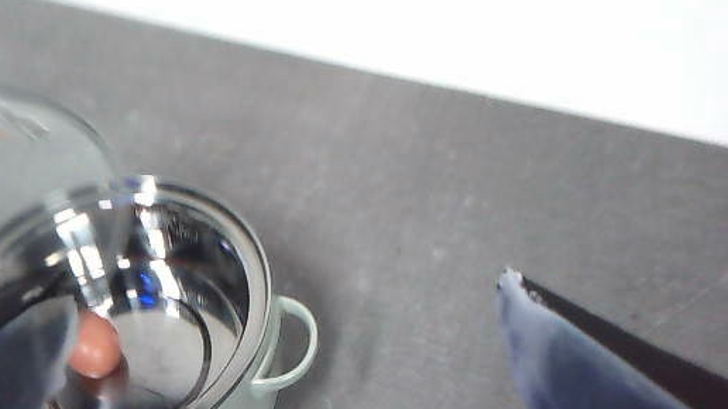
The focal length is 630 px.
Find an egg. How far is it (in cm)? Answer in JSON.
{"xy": [96, 356], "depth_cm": 48.3}
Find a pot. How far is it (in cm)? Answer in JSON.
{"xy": [153, 255], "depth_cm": 55.9}
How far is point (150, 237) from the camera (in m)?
0.546
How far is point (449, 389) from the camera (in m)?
0.555
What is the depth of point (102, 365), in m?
0.493
